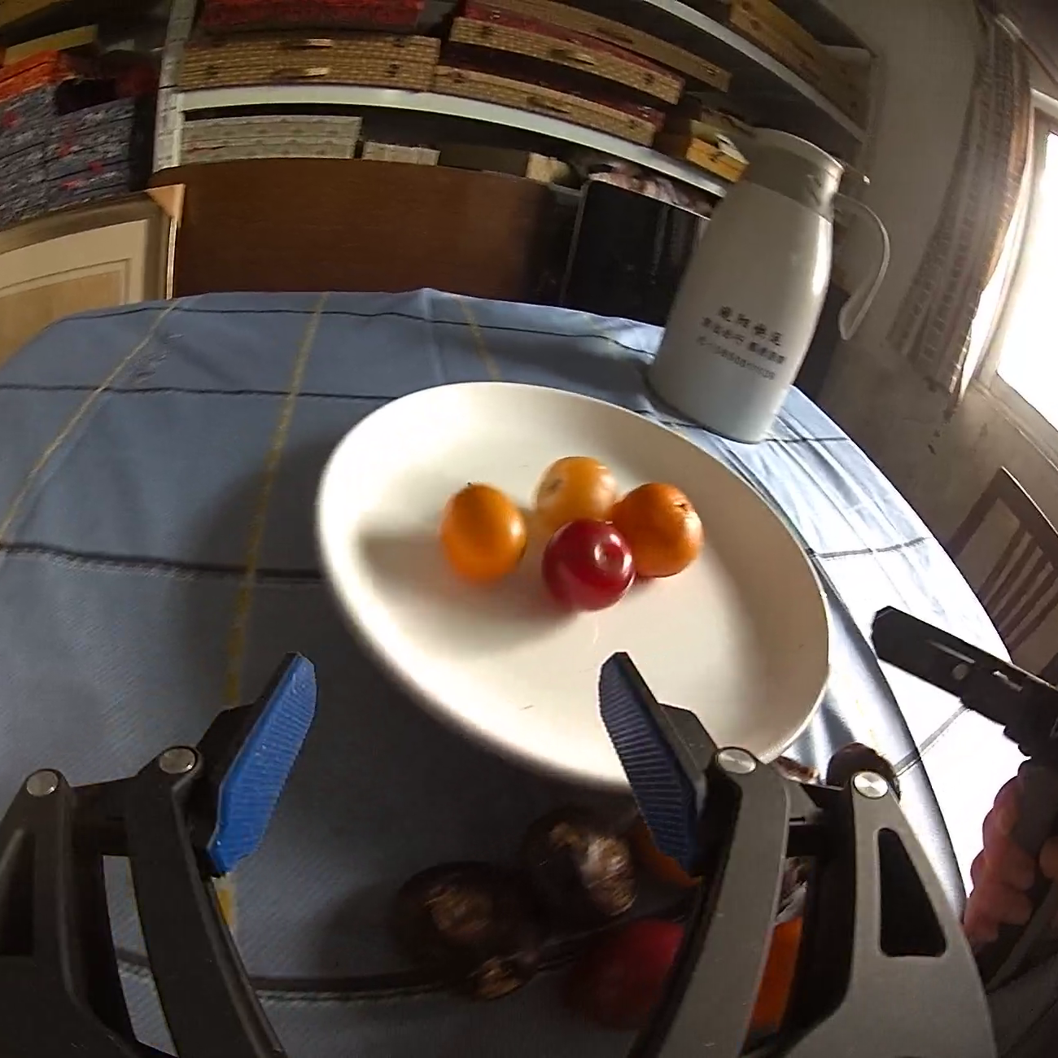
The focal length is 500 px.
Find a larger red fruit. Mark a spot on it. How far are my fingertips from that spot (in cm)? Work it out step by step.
Where the fingertips would meet: pixel (455, 666), depth ≈ 13.1 cm
Larger red fruit: pixel (587, 563), depth ≈ 19.3 cm
Ahead = object depth - fingertip depth = 19.3 - 13.1 = 6.2 cm
Right of the fingertips ≈ 5.2 cm
Down from the fingertips ≈ -2.4 cm
Distance = √(ahead² + right² + down²) = √(6.2² + 5.2² + (-2.4)²) = 8.4 cm
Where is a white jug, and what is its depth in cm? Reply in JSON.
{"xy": [741, 325], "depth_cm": 34.9}
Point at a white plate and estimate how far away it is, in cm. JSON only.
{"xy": [727, 640], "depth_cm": 21.7}
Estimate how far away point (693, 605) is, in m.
0.231
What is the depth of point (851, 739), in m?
0.185
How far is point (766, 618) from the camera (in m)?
0.224
